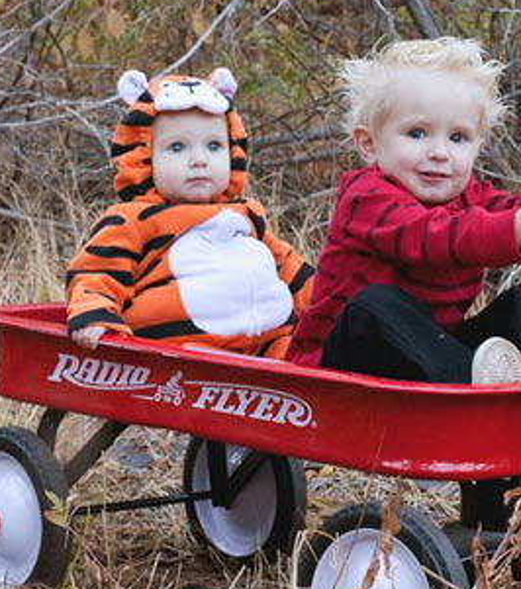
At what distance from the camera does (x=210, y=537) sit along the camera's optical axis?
3.95 metres

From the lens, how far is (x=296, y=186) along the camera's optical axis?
5.91 metres

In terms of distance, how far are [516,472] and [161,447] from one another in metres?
2.19

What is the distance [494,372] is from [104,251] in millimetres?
1051

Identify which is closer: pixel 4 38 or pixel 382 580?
pixel 382 580

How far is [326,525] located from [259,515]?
0.89 m

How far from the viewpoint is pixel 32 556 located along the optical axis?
3.60 metres

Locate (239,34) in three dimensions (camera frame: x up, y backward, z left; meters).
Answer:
(0.94, -5.86, 0.08)

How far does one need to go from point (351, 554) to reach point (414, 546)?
0.46 ft

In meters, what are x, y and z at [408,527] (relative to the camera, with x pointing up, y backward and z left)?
(-0.41, -2.90, -0.26)

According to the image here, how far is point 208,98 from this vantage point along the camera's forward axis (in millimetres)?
3659

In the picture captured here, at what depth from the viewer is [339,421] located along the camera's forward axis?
2934 millimetres

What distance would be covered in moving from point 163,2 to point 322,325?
298cm

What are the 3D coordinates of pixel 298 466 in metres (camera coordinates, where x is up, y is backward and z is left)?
(-0.40, -3.83, -0.09)

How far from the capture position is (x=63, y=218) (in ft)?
19.8

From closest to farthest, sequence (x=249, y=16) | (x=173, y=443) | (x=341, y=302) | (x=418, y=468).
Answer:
(x=418, y=468) < (x=341, y=302) < (x=173, y=443) < (x=249, y=16)

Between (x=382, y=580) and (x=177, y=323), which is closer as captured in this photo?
(x=382, y=580)

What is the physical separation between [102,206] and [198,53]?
675 mm

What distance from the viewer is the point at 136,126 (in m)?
3.70

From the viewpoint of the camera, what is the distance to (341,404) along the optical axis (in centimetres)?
293

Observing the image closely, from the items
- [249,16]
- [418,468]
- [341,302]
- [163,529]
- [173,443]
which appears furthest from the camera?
[249,16]

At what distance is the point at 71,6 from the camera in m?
6.01
